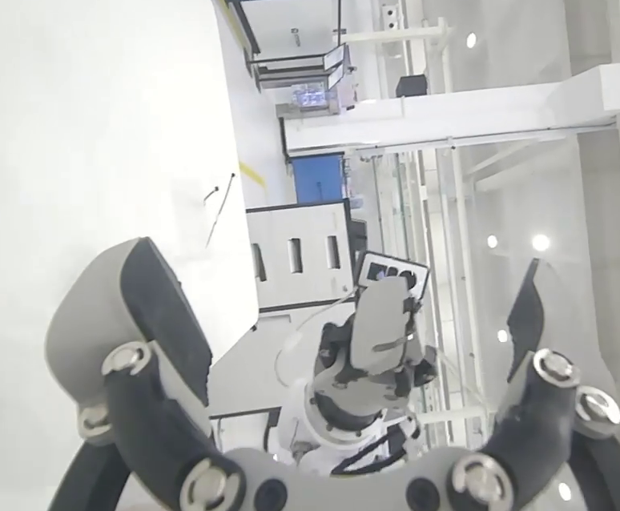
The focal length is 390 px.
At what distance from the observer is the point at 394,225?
5.762m

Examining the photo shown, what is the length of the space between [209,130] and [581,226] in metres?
4.287

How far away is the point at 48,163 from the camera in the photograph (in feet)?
0.787

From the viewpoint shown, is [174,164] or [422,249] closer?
[174,164]

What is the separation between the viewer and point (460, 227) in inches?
212.26

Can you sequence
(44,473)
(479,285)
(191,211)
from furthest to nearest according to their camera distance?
(479,285), (191,211), (44,473)

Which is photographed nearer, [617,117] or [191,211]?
[191,211]

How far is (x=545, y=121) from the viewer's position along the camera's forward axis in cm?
351.3

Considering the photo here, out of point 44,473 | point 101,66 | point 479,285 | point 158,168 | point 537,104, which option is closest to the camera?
point 44,473

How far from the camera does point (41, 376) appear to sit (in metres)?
0.217

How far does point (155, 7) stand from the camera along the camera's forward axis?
1.353ft

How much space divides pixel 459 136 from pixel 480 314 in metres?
3.053

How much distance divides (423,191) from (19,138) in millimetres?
5903

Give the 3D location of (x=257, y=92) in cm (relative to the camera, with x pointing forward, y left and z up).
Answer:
(349.5, 49.5, 158.8)

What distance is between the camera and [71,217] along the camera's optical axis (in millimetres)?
254

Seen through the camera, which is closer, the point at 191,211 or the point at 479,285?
the point at 191,211

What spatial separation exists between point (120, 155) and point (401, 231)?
18.741 feet

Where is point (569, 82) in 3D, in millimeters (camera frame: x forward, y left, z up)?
(3253, -2602, 1733)

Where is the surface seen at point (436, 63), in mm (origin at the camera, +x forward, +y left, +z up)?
(5067, -1908, 2875)

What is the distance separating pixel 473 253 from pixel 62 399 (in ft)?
19.640

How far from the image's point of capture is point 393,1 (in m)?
5.431

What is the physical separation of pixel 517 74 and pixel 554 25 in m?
0.667

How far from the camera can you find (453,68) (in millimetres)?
5160
